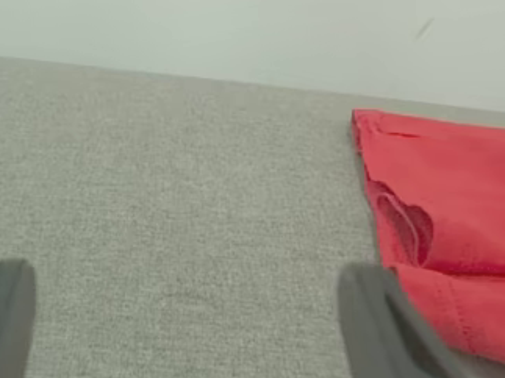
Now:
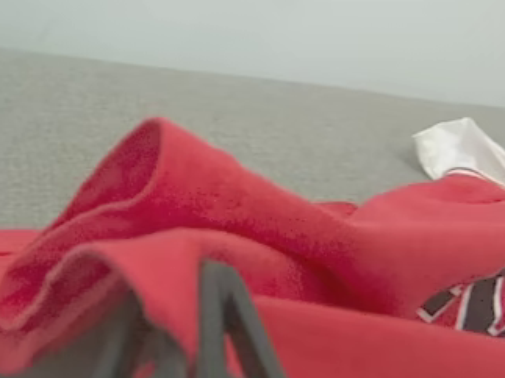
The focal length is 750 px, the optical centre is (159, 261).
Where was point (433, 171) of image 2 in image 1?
out of view
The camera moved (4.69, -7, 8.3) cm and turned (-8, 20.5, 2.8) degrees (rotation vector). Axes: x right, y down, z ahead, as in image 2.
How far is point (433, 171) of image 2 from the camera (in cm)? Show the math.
In image 1: out of view, so can't triangulate
Estimated depth ≈ 40.5 cm
